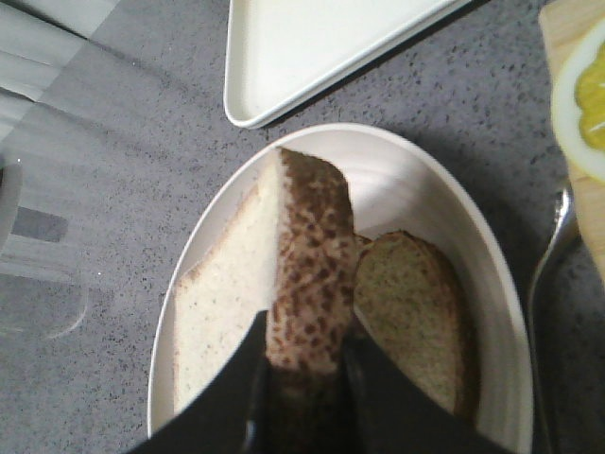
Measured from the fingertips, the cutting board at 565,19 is 130 millimeters away.
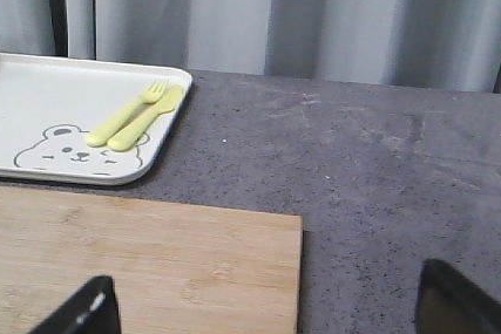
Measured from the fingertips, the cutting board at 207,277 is 275 millimeters away.
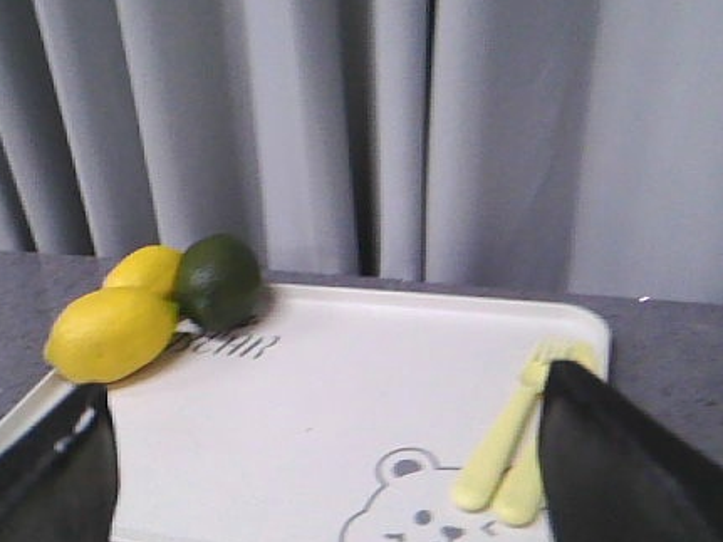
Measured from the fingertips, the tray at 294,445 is 406 millimeters away.
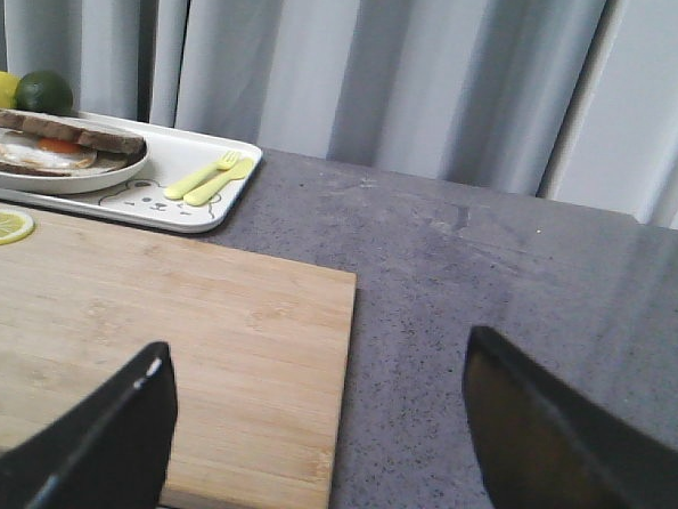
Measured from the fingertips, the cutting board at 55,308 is 320 millimeters away.
